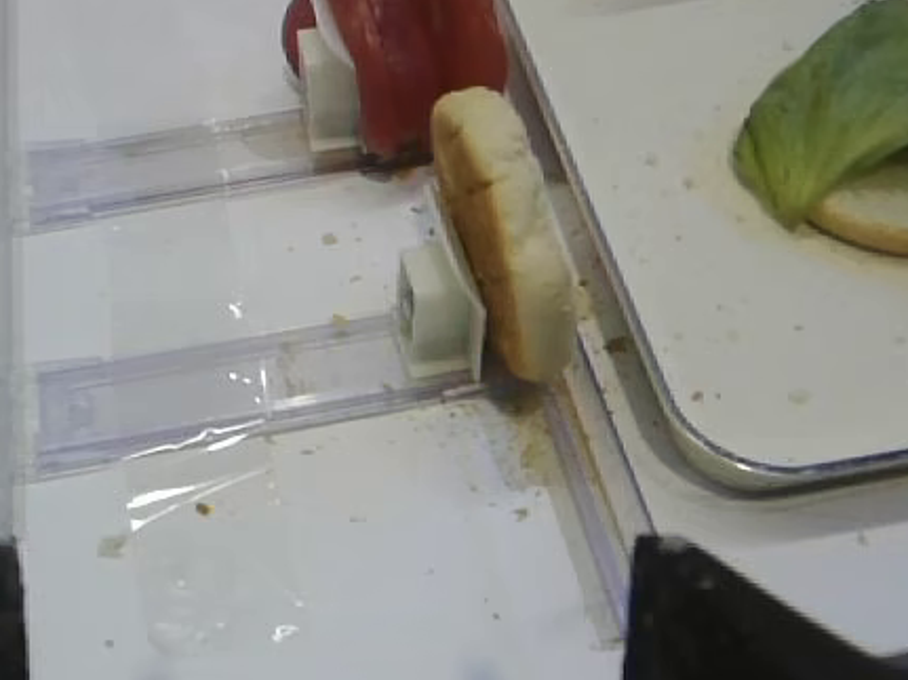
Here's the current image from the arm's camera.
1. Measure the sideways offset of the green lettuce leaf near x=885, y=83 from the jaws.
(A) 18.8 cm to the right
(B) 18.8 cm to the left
A
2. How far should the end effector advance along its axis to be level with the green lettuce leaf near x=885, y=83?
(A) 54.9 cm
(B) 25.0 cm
B
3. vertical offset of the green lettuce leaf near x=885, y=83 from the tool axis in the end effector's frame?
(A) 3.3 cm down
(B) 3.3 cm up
B
